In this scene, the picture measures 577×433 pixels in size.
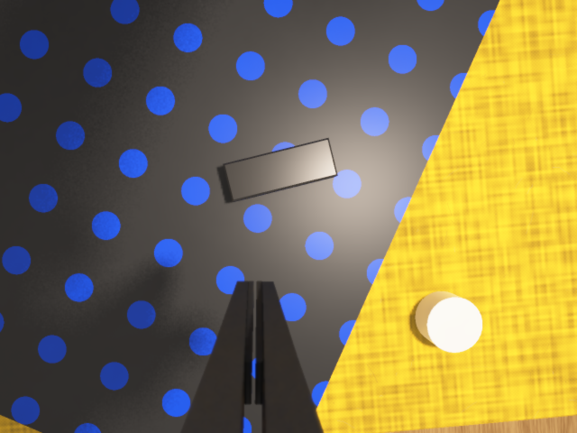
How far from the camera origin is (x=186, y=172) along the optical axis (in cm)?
29.1

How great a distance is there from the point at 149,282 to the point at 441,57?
26.4 centimetres

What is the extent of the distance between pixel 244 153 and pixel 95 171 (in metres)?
0.108

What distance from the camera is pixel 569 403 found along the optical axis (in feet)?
1.051

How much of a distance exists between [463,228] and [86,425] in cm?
30.8

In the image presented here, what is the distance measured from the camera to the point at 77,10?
0.282 metres

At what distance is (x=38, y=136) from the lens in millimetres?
281

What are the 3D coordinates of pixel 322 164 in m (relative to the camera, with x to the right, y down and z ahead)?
(0.022, -0.035, 0.281)

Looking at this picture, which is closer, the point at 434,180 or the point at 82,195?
the point at 82,195

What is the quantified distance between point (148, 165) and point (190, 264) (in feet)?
0.253

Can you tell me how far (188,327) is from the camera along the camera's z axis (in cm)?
29.4

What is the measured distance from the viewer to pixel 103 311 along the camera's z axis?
0.945 feet

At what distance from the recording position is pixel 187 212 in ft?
0.958

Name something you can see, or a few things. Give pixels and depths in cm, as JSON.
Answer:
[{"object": "cylinder", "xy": [449, 321], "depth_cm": 28.9}, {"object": "block", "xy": [279, 170], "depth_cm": 27.9}]

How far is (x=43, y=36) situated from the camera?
28.0cm

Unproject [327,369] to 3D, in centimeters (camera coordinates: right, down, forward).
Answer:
(2.8, 11.1, 30.3)
